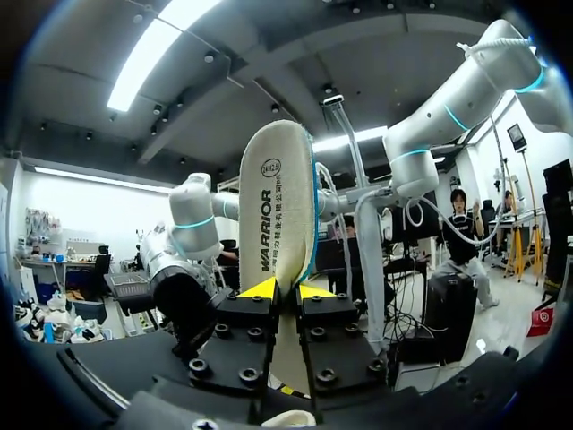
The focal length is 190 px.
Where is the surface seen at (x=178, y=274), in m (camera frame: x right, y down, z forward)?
(-0.130, 0.076, 0.188)

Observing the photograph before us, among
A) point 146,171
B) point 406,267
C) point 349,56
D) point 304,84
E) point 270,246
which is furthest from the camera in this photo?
point 146,171

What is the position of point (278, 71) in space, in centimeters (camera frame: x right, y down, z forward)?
(-14.0, -210.6, 230.3)

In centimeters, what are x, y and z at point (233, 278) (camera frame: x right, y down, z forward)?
(-72.6, 89.7, 232.3)

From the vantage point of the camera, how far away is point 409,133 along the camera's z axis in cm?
34.0

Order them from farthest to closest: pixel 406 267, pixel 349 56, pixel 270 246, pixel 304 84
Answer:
pixel 304 84 > pixel 349 56 > pixel 406 267 > pixel 270 246

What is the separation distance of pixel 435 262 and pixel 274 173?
3.852m

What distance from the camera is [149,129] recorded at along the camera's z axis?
9.322ft

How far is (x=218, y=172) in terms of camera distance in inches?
208.34

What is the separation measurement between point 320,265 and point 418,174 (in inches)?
43.08

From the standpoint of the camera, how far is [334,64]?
7.179 feet

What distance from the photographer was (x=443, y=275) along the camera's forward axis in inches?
40.06

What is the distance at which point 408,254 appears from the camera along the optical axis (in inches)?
42.14

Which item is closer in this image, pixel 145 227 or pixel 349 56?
pixel 349 56

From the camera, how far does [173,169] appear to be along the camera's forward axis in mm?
4269

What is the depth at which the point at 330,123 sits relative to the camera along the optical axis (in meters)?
3.708

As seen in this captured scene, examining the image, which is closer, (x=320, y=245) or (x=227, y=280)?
(x=320, y=245)

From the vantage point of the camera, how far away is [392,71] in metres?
2.167

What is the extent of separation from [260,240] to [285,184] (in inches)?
1.60

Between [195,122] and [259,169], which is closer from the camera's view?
[259,169]

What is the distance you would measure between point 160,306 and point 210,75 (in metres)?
2.946

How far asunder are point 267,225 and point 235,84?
2.644m

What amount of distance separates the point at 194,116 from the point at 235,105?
80.7cm
